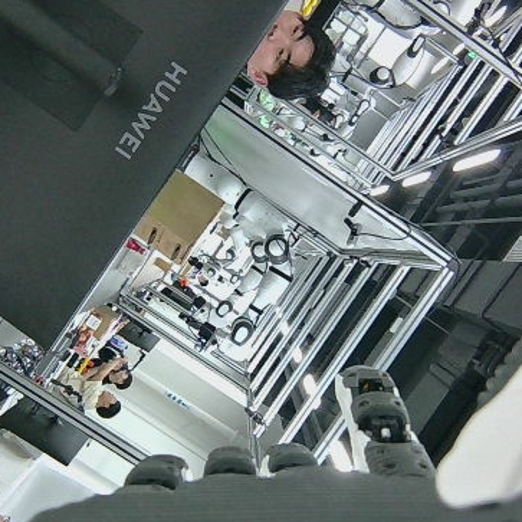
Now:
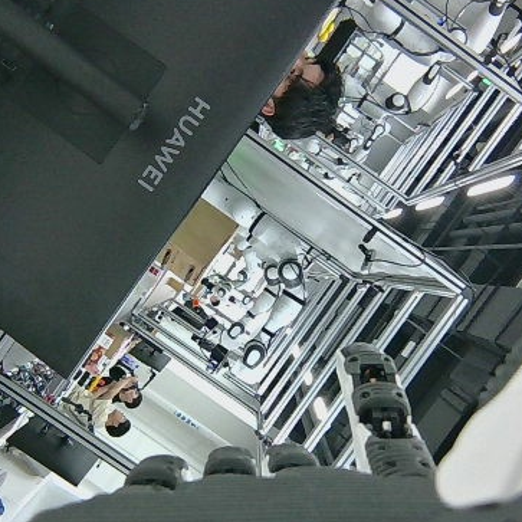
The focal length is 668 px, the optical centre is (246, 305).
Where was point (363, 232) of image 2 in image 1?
[348, 206]
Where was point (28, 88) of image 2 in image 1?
[1, 55]
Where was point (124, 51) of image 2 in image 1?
[98, 15]
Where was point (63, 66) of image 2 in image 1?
[36, 31]
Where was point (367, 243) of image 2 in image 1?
[352, 217]
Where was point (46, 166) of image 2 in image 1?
[22, 134]
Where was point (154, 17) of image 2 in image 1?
out of view
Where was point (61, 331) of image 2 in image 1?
[41, 302]
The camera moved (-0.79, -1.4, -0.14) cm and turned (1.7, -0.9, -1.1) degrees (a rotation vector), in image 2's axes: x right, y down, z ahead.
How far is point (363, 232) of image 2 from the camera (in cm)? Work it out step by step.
Same point in image 1: (348, 206)
Lens distortion: small
Without the rotation = (348, 206) rotated by (-1.7, 0.9, 1.1) degrees = (360, 228)
Shift in y = 228 - 232 = -4 px, too small to triangulate
Estimated depth: about 236.6 cm
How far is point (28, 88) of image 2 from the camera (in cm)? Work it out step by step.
Same point in image 1: (1, 55)
Lens distortion: small
Without the rotation = (1, 55) rotated by (-1.7, 0.9, 1.1) degrees = (20, 74)
Shift in y = 74 - 88 = -14 px
Pixels from centre = 74 - 305 = -231 px
Depth = (focal length * move down - pixels from centre * move ahead) / shift = (668 * (-1.4) - (-231) * (-0.14)) / (-14) = (-935.2 - 32.34) / (-14) = -967.54 / (-14) = 69.1 cm
